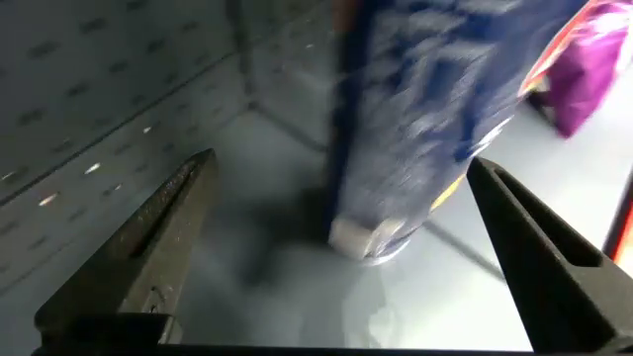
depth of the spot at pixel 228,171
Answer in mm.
The depth is 239 millimetres.
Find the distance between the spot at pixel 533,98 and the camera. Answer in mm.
Roughly 292 millimetres from the viewpoint.
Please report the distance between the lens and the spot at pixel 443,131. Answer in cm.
Roughly 10.4 centimetres.
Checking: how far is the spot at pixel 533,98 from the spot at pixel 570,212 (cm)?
Approximately 11.5 centimetres.
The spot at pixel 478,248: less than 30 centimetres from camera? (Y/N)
Y
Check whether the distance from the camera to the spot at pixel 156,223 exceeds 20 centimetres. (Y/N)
N
